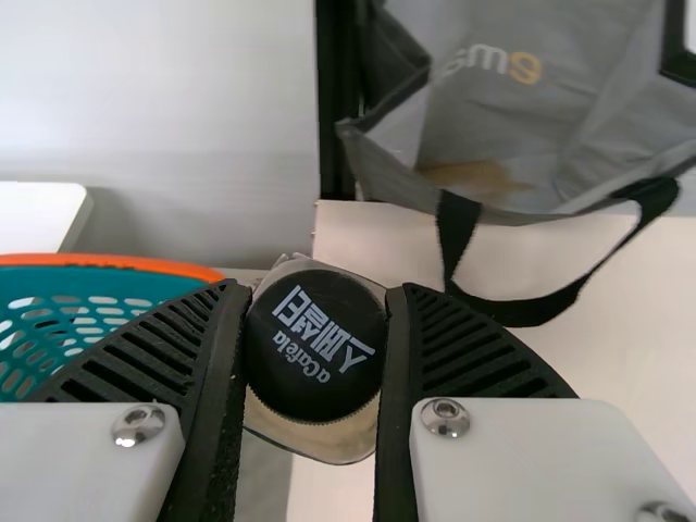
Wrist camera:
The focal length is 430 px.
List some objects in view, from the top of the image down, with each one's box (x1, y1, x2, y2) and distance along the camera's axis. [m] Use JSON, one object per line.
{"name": "gray tote bag", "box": [337, 0, 696, 326], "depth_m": 0.543}
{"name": "teal plastic basket", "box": [0, 265, 208, 401], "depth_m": 0.412}

